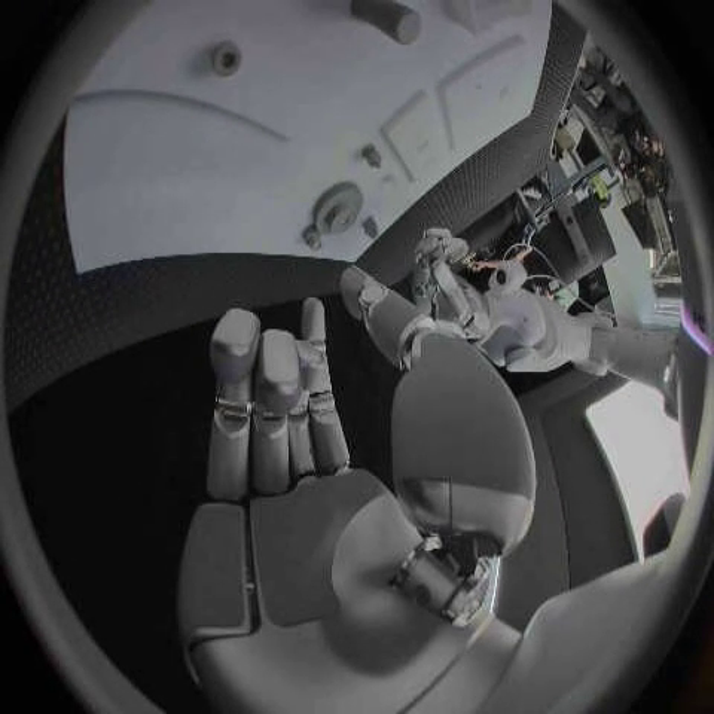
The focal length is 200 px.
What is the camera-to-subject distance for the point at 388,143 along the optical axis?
0.489 ft

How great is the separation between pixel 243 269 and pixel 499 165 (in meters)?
0.479

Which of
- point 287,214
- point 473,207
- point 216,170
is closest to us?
point 216,170

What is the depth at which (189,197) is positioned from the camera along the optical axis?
0.095 meters

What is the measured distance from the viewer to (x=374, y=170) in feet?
0.592

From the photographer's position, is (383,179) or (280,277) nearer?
(383,179)

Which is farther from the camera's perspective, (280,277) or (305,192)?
(280,277)

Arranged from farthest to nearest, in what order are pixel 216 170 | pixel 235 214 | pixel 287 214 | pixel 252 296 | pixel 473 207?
pixel 473 207 > pixel 252 296 > pixel 287 214 > pixel 235 214 > pixel 216 170

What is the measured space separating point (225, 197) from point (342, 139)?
0.333 feet

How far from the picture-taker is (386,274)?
57.7 cm

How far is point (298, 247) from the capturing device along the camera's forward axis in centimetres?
23.7

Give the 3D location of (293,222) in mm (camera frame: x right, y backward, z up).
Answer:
(-62, -192, 116)

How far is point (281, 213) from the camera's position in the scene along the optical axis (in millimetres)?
171

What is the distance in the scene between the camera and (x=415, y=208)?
0.307 meters

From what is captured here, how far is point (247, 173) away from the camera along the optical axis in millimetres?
113

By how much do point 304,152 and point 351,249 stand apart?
20.4 centimetres

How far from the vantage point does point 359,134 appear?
13.1 centimetres

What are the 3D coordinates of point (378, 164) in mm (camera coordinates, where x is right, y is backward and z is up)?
(25, -152, 142)

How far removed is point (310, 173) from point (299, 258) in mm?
123

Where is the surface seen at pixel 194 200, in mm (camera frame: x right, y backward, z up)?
(-113, -100, 90)

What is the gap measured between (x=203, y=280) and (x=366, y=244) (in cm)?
26.5

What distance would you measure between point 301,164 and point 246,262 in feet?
0.370
